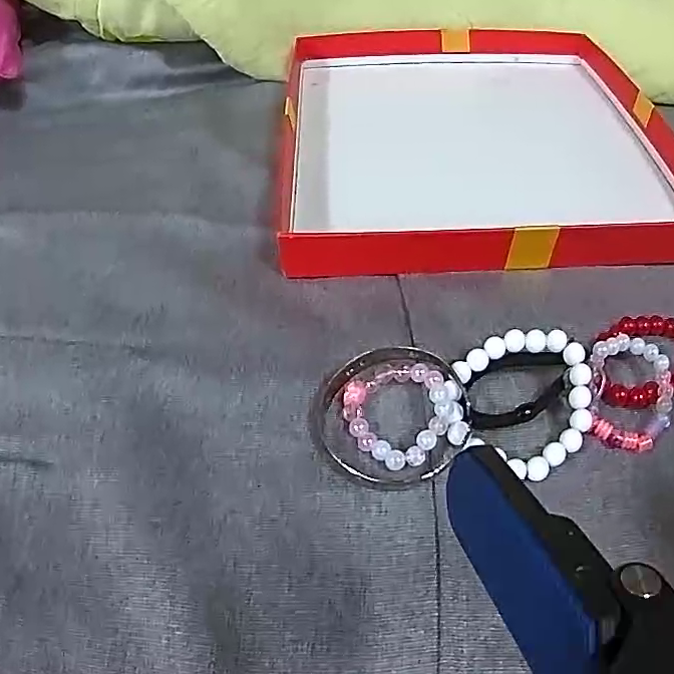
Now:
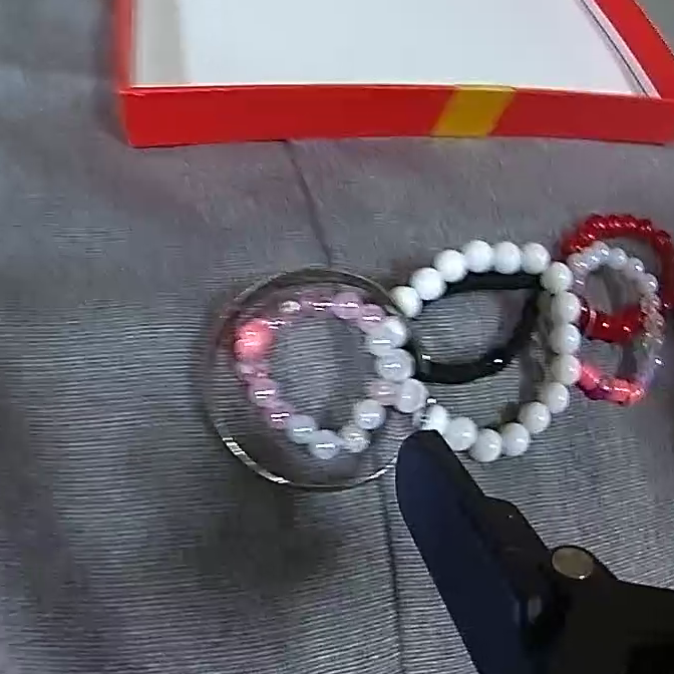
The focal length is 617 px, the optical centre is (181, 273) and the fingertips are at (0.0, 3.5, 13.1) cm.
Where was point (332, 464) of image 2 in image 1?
[399, 473]
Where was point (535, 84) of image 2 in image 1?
[585, 221]
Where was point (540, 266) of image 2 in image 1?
[560, 345]
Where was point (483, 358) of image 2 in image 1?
[516, 410]
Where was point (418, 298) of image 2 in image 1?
[470, 369]
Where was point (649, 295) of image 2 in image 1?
[662, 371]
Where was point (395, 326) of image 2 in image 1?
[451, 386]
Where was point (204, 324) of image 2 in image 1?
[321, 385]
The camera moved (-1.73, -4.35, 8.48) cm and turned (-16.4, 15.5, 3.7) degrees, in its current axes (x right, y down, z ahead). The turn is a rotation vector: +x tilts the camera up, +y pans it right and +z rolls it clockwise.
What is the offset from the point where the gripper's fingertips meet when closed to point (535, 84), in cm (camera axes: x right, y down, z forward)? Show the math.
In image 1: (585, 221)
Lens distortion: too large to triangulate
Estimated depth ~ 24.2 cm
Right of the camera ~ 16.4 cm
Down from the camera ~ -8.7 cm
Offset = (right, down, depth) - fingertips = (16.4, -8.7, 24.2) - (0.0, 3.5, 13.1) = (16.4, -12.2, 11.1) cm
Between the fingers? no
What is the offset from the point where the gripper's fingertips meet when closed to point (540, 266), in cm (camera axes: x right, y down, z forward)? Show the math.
In image 1: (560, 345)
Lens distortion: too large to triangulate
Estimated depth ~ 16.3 cm
Right of the camera ~ 10.8 cm
Down from the camera ~ -0.2 cm
Offset = (right, down, depth) - fingertips = (10.8, -0.2, 16.3) - (0.0, 3.5, 13.1) = (10.8, -3.7, 3.2) cm
Between the fingers? no
